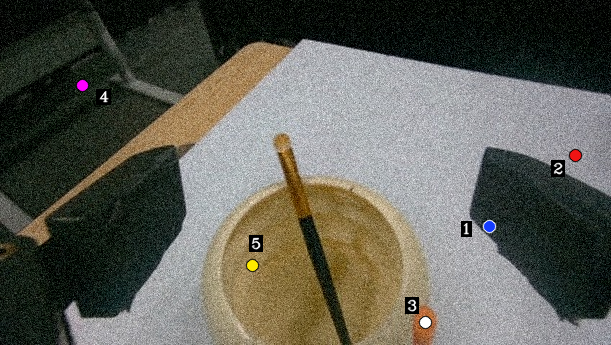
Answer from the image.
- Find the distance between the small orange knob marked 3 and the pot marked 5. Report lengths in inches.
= 4.3
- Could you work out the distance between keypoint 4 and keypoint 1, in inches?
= 80.0
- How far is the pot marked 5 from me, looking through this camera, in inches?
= 7.7
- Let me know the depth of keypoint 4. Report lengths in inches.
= 64.4
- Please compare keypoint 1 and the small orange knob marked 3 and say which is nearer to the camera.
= keypoint 1
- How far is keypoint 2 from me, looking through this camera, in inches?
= 11.1
